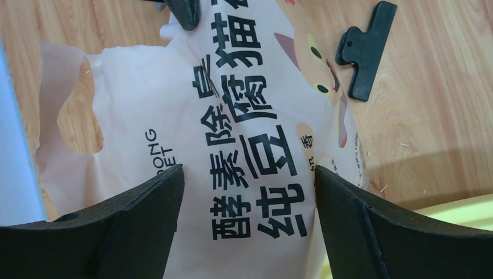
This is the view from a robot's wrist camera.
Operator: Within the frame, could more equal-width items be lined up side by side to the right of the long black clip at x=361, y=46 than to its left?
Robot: no
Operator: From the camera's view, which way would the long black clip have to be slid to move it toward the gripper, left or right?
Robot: left
